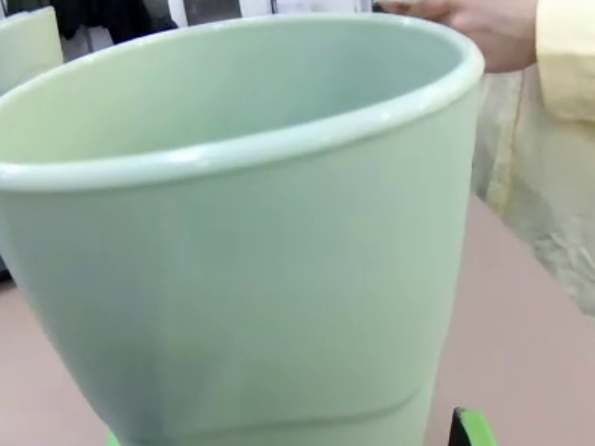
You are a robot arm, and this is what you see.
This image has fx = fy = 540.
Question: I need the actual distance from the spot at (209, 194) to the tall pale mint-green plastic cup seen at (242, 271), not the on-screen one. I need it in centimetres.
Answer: about 1 cm

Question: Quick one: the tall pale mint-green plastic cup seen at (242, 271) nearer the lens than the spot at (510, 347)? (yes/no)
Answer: yes

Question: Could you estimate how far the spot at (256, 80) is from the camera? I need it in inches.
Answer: about 5 in

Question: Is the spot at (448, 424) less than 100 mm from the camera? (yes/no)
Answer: no

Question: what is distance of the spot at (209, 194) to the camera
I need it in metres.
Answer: about 0.05 m

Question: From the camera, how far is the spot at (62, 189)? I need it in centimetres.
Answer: about 6 cm

